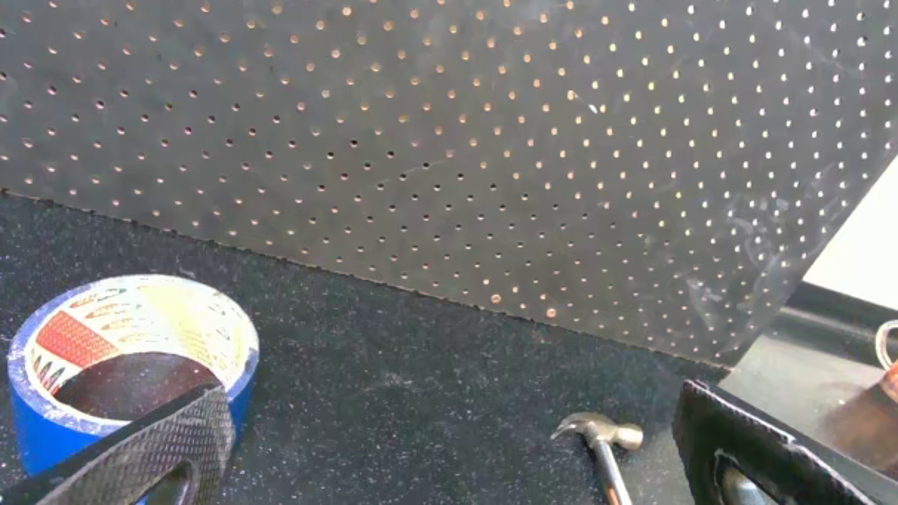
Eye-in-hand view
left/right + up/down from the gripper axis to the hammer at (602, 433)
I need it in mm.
In the end effector's frame, pointing the fingers straight at the hammer at (602, 433) calls for a shift of 92 mm to the right and 180 mm down.
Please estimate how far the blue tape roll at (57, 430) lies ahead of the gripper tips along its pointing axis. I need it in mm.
Approx. 42 mm.
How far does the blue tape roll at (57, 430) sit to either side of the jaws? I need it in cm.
Estimate: 14.1 cm to the left.
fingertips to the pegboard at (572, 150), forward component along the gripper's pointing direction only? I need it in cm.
Something like 25.9 cm.
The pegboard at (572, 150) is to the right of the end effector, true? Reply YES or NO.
YES
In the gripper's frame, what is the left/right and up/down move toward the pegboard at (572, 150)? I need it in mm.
Go 78 mm to the right and 30 mm down.
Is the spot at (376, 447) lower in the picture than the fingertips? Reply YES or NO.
YES.
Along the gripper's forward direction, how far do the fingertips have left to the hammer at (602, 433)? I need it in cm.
Estimated 14.3 cm.
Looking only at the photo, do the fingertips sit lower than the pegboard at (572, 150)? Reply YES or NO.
YES.
